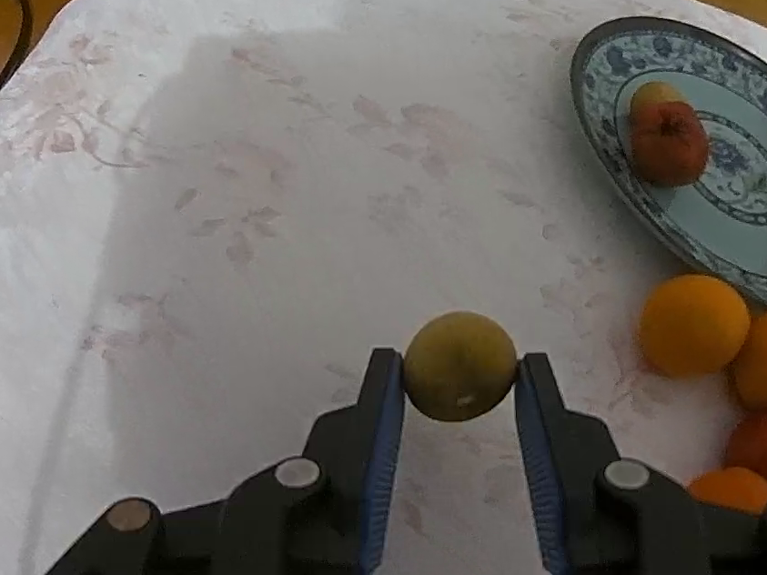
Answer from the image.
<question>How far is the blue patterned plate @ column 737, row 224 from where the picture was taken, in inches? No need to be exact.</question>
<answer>Maybe 8 in.</answer>
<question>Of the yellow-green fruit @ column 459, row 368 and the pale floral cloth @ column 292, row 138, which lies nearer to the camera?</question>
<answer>the yellow-green fruit</answer>
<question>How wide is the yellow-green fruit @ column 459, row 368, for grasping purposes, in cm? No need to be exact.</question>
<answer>I'd say 2 cm.</answer>
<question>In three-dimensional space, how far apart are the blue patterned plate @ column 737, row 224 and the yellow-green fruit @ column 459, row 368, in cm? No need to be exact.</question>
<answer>approx 16 cm</answer>
